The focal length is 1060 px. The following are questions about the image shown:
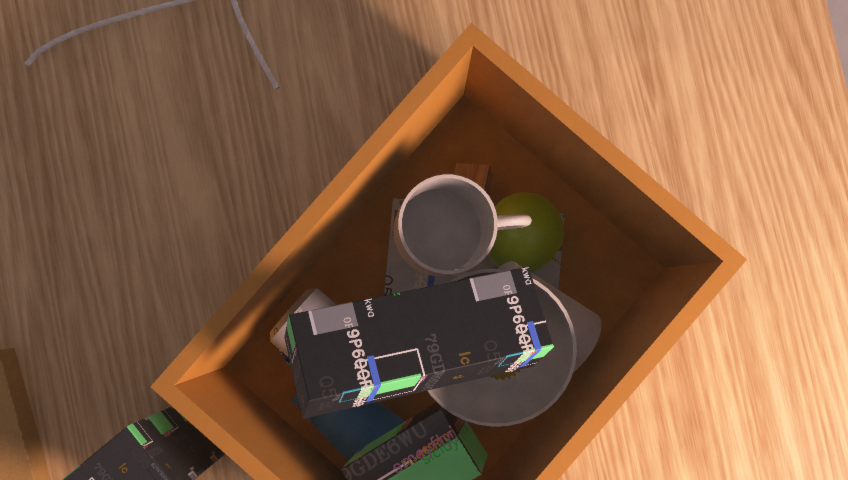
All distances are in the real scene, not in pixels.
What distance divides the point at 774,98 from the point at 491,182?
30.7 cm

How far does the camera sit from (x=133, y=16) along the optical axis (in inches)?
43.24

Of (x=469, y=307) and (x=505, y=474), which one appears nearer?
(x=469, y=307)

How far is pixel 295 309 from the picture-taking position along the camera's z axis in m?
0.97

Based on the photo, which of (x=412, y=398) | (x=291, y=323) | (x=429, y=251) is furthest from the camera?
(x=412, y=398)

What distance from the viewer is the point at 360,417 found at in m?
1.01

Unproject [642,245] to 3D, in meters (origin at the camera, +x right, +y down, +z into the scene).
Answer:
(0.221, 0.006, 1.068)

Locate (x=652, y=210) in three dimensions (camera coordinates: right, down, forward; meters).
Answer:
(0.195, -0.025, 0.903)

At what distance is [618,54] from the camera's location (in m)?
1.10

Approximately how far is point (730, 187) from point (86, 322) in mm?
678

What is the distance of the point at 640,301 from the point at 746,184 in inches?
6.73

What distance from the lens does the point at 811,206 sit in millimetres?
1091

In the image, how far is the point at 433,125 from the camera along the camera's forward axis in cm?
106.9

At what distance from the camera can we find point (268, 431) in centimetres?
97.8

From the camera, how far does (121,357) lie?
1.08 m

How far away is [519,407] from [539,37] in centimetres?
39.6
